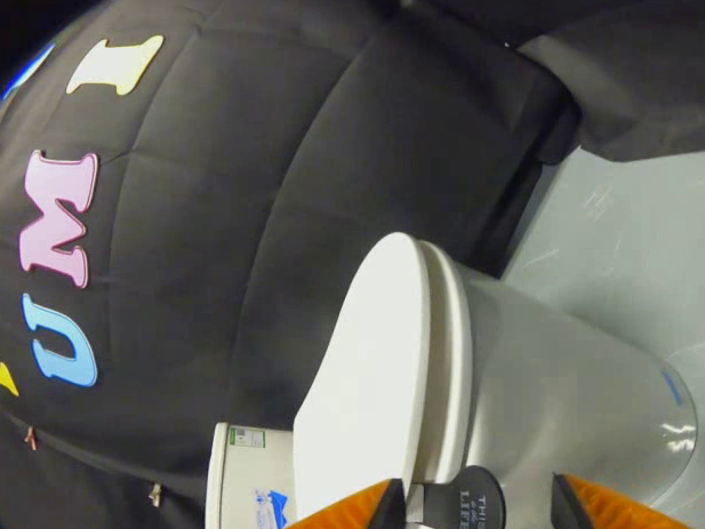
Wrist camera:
[request] Depth order question: does point [504, 162] come after point [672, 281] going away from the camera?
A: No
B: Yes
[reply] B
[request] Camera distance of point [167, 379]?
A: 9.1 inches
B: 36.1 inches
C: 18.2 inches
[reply] B
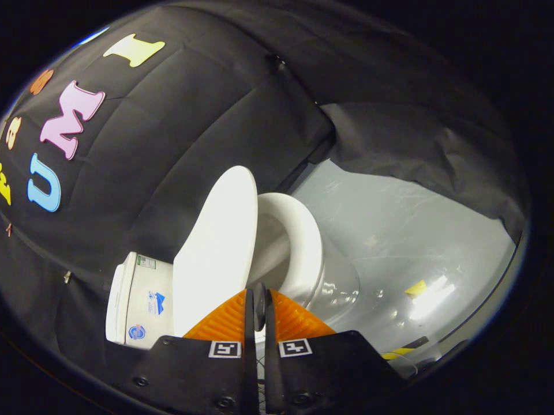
[request] Depth order question: does point [304, 138] come after point [219, 142] going away from the camera?
A: No
B: Yes
[reply] B
[request] Camera distance of point [314, 208]?
A: 18.5 inches
B: 33.7 inches
[reply] B
